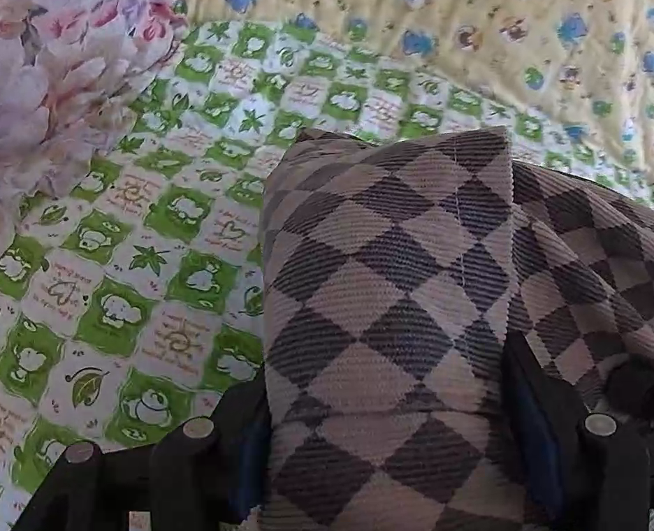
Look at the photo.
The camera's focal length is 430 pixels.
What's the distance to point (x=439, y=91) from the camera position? about 41.6cm
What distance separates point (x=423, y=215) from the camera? about 10.9cm
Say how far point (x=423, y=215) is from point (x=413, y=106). about 34.2cm
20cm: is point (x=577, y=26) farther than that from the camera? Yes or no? yes
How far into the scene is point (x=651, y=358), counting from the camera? about 12.4cm
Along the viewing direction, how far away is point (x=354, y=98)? about 40.5cm
